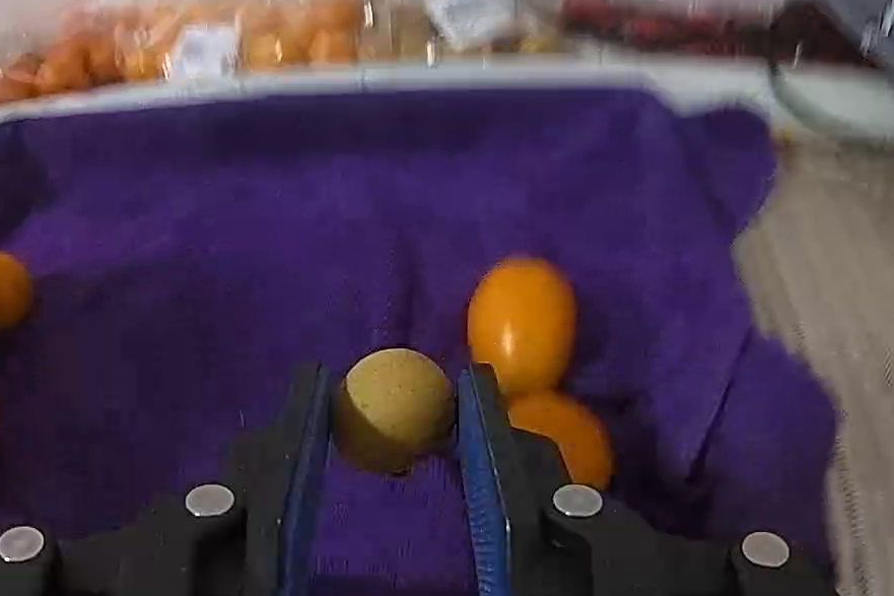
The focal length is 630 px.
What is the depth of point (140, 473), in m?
0.173
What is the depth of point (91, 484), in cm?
17.0
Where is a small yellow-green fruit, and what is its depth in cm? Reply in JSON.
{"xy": [392, 422], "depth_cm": 11.0}
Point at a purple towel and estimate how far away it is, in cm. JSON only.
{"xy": [280, 224], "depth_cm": 25.1}
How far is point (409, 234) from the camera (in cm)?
23.2
